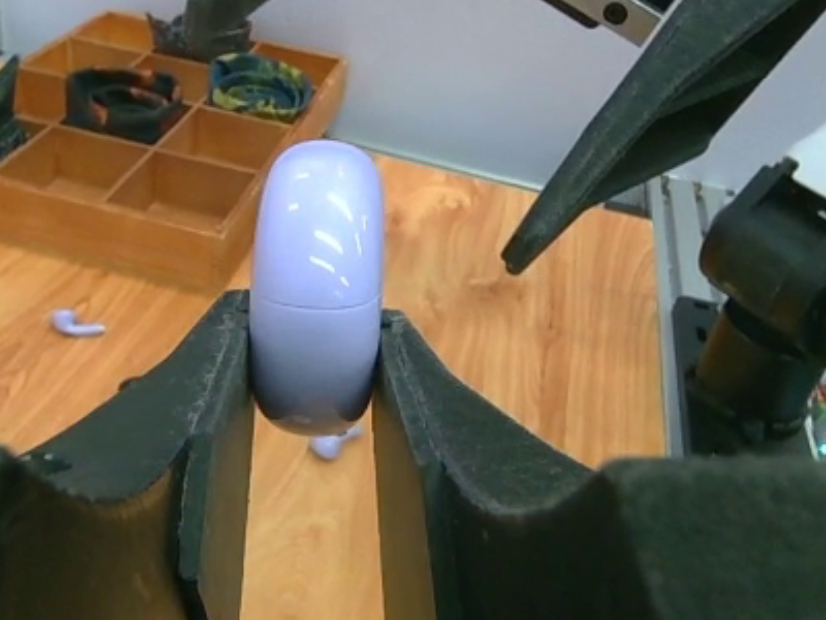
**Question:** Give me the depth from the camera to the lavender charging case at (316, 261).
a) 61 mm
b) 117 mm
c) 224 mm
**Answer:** b) 117 mm

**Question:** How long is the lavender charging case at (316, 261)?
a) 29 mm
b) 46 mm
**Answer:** b) 46 mm

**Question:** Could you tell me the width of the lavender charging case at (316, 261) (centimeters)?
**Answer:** 1.9 cm

